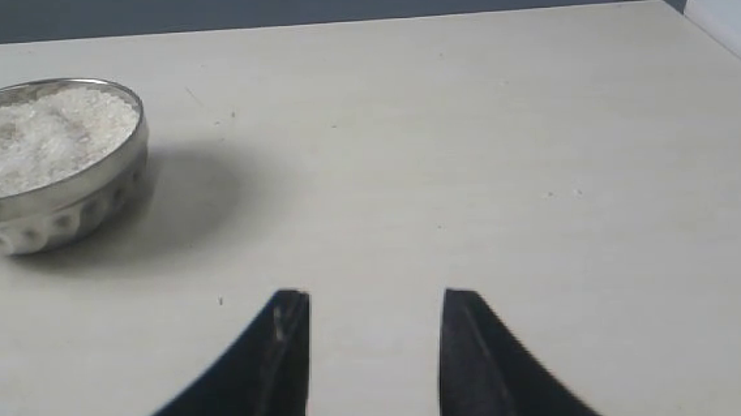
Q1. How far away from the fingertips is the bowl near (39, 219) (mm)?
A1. I'd put it at 296 mm.

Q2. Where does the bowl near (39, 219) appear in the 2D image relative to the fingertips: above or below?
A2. The bowl near (39, 219) appears above the fingertips in the 2D image.

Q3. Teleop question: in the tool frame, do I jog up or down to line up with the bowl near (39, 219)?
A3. It's down.

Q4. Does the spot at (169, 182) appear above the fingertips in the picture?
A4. Yes.

